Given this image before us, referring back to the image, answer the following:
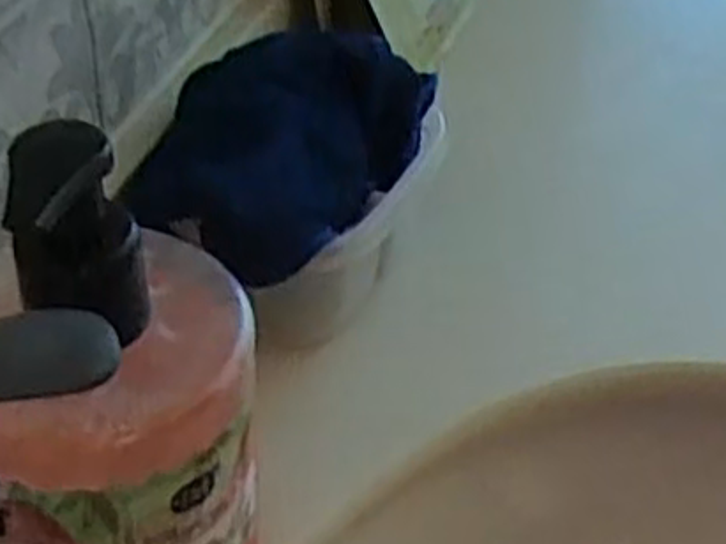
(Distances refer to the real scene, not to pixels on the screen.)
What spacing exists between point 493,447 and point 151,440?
7.45 inches

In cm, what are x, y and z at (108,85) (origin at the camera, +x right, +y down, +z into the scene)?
(-9.4, -6.9, 41.9)

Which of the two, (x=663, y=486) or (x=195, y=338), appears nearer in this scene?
(x=195, y=338)

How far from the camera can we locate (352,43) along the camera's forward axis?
1.523ft

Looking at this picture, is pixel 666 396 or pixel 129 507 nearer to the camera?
pixel 129 507

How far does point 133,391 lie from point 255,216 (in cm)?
13.0

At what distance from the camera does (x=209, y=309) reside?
0.29 metres

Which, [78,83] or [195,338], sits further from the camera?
[78,83]

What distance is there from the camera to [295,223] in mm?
390

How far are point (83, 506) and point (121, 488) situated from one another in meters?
0.01

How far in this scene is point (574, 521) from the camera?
0.44 m

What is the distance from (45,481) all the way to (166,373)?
3.8 cm

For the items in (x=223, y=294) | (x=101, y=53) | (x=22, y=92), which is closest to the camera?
(x=223, y=294)

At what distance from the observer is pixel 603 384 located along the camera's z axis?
1.401 ft

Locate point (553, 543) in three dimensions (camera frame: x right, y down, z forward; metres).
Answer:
(0.075, 0.106, 0.443)

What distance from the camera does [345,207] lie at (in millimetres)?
411

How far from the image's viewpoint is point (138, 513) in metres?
0.27

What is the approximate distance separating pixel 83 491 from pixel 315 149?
184 millimetres

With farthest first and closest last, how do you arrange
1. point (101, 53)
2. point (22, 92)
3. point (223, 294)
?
point (101, 53)
point (22, 92)
point (223, 294)

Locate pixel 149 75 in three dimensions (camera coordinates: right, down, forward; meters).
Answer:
(-0.084, -0.078, 0.446)

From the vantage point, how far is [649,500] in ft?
1.44

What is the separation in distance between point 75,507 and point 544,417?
0.21 meters

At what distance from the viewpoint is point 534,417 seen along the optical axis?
1.397 feet
